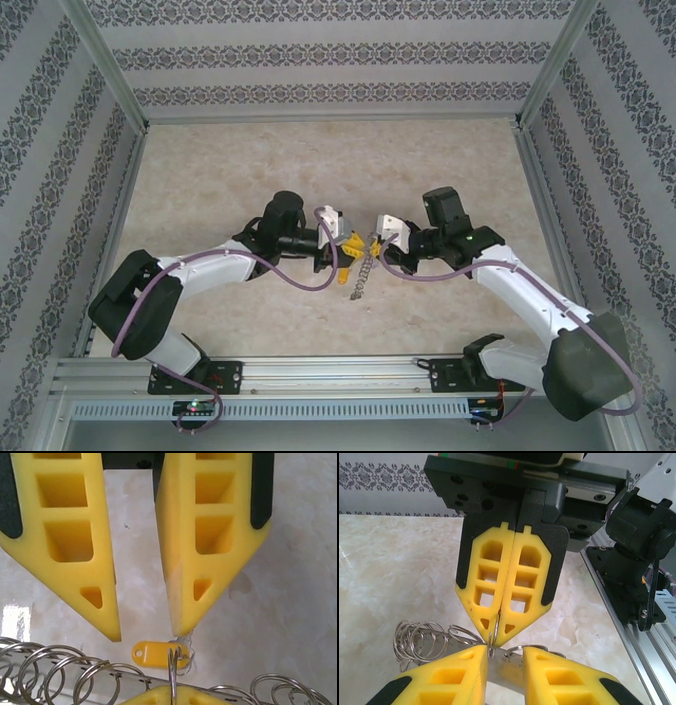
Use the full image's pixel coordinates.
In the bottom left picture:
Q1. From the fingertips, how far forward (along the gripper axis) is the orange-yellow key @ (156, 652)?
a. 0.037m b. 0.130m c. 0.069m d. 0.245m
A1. b

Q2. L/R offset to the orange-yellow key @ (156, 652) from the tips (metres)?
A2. 0.014m left

